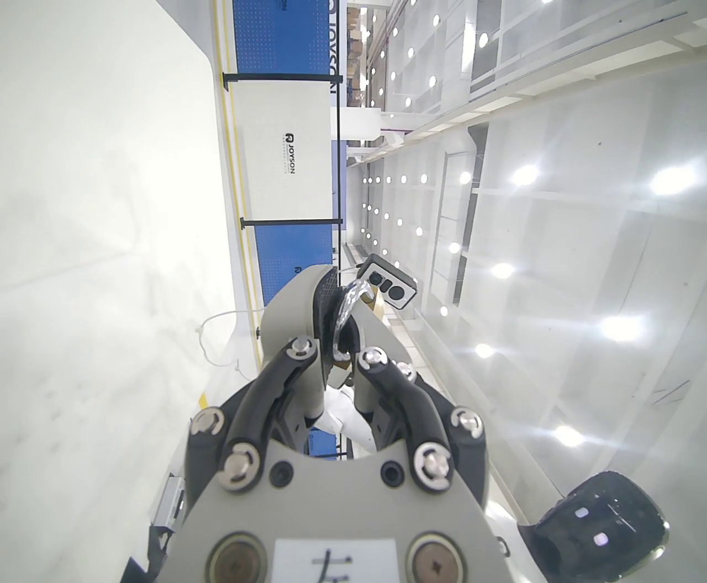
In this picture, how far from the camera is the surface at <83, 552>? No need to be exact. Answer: 0.19 metres.
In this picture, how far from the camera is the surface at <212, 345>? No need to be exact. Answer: 0.54 metres.
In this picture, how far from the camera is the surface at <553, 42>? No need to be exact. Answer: 4.61 metres.
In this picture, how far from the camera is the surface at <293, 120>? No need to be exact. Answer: 2.64 metres.
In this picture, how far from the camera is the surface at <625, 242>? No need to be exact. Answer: 4.40 metres.
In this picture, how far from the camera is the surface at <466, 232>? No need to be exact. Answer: 7.94 metres.
